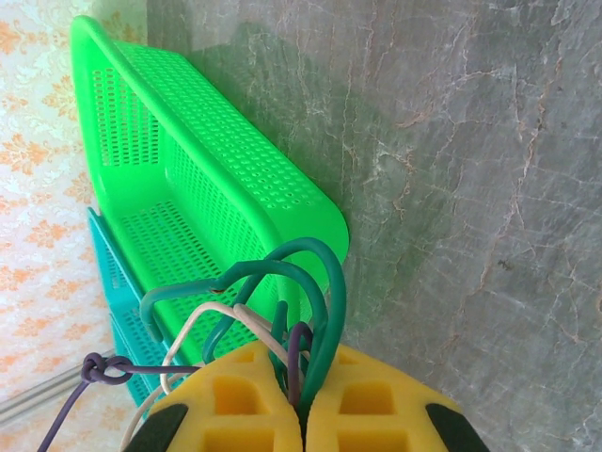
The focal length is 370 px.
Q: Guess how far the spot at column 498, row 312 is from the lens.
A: 22.0 centimeters
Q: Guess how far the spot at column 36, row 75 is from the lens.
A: 41.0 centimeters
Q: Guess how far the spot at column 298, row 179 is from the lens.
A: 28.9 centimeters
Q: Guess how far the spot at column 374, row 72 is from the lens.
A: 23.3 centimeters
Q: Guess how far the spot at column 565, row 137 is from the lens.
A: 16.9 centimeters
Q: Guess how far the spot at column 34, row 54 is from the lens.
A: 39.7 centimeters
